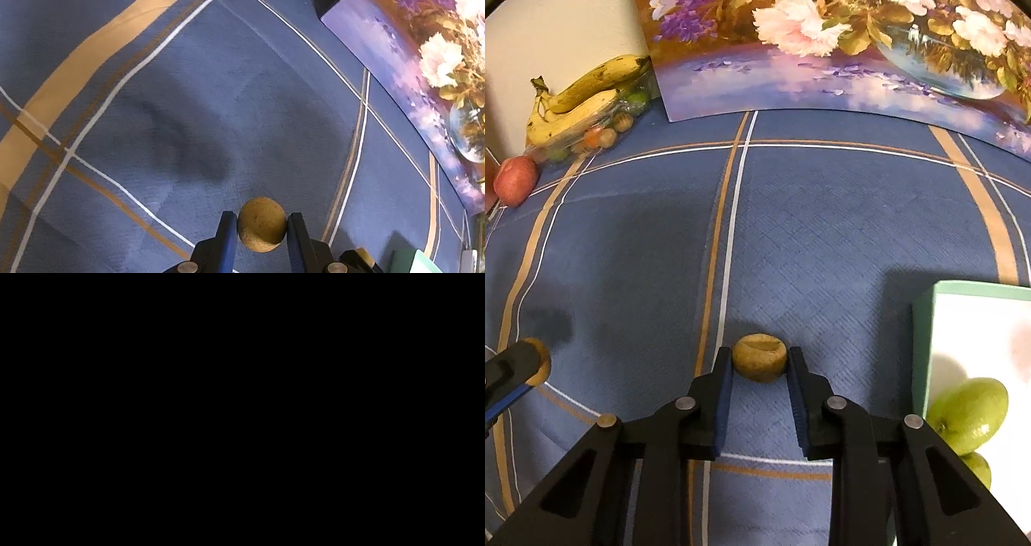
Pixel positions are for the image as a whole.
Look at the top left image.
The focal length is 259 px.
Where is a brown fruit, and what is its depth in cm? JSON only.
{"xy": [261, 224], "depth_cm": 11.4}
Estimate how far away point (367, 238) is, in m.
0.233
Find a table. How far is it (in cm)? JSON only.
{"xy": [127, 106], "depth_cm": 14.5}
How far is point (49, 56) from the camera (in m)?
0.120
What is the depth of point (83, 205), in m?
0.118
